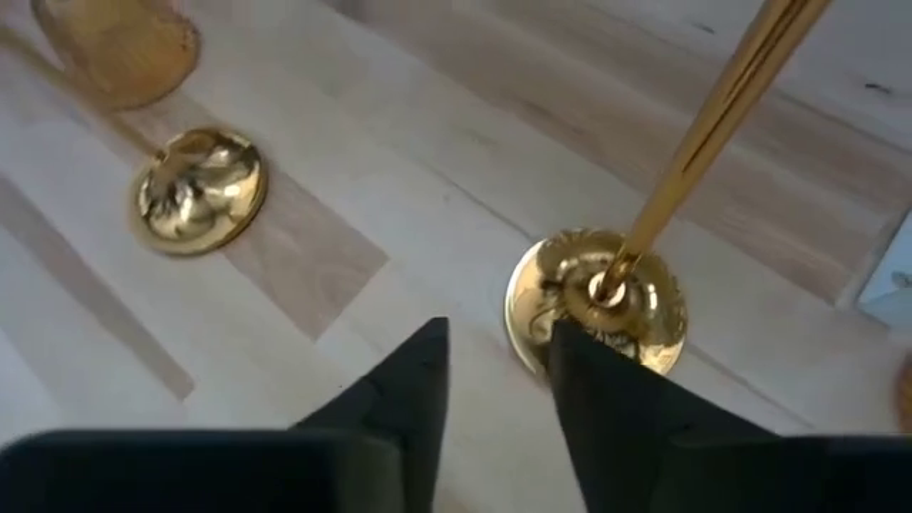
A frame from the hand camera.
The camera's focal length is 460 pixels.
Verify: TCP axis passes within 2 cm of the tall holder @ x=590, y=278. Yes or no?
No
